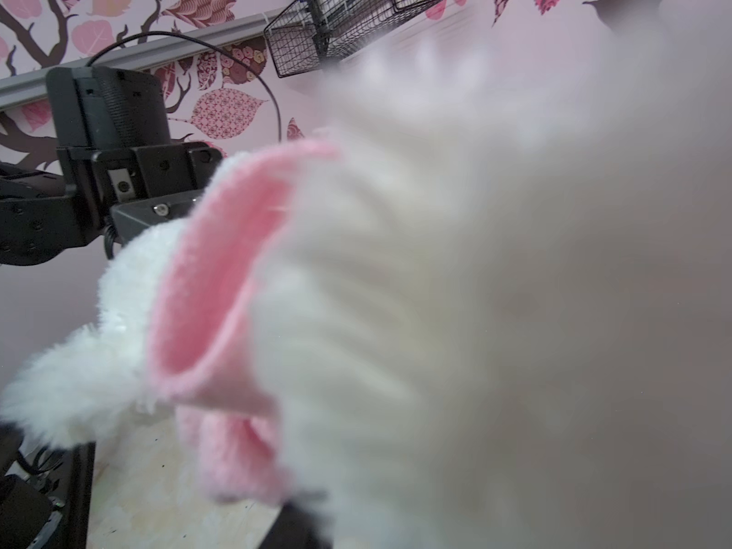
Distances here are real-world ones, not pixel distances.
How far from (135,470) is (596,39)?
770 millimetres

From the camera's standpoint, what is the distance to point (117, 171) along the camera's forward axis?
176 mm

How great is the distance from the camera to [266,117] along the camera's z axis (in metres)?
0.692

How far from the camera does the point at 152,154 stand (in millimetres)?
179

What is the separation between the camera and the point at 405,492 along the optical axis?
0.067 meters

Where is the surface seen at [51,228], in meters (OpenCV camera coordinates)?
(-0.234, -0.032, 0.221)

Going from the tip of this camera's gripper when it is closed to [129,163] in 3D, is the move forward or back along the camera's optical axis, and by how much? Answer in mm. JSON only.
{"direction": "forward", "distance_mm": 83}

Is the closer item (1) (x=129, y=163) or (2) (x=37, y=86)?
(1) (x=129, y=163)

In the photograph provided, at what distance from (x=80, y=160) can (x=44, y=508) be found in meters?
0.338

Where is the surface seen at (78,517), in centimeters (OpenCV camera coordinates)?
(-30.6, 24.2, 33.0)

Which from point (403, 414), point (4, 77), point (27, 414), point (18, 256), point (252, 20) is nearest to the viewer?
point (403, 414)

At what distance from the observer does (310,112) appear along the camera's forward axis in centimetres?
75.3

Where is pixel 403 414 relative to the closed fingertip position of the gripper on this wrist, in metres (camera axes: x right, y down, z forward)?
(0.009, -0.027, -0.051)

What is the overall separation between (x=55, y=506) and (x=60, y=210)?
12.41 inches

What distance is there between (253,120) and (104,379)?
707mm

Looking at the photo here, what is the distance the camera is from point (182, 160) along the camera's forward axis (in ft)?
0.622

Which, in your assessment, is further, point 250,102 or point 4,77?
point 250,102

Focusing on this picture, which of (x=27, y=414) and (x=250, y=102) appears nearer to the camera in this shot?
(x=27, y=414)

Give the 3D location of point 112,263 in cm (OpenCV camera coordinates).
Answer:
(-9.5, -0.4, 11.3)

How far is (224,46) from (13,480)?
27.84 inches

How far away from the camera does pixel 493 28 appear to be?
48.6cm

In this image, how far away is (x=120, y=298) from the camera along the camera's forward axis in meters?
0.105

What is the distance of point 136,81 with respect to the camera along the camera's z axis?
0.221m

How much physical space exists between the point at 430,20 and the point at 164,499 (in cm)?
76.1

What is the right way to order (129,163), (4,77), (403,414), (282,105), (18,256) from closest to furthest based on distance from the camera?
(403,414)
(129,163)
(18,256)
(4,77)
(282,105)

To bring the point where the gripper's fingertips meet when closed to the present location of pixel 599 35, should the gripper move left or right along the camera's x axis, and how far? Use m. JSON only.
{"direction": "right", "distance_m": 0.314}

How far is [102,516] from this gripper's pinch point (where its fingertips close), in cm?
39.9
